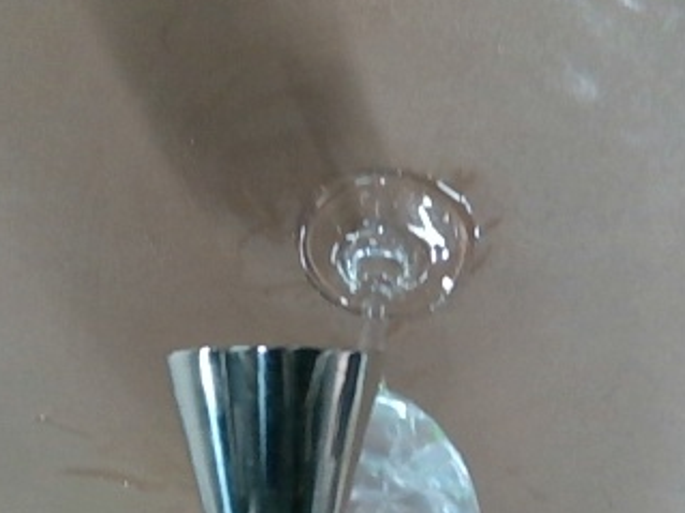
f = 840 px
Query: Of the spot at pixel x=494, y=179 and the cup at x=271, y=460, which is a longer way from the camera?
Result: spot at pixel x=494, y=179
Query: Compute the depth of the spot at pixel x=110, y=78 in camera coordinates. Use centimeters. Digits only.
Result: 31
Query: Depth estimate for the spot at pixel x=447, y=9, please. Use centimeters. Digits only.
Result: 28
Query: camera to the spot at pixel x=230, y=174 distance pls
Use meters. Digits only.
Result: 0.33
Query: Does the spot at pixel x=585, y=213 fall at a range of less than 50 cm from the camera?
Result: yes
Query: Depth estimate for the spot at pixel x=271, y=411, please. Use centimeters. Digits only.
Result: 13
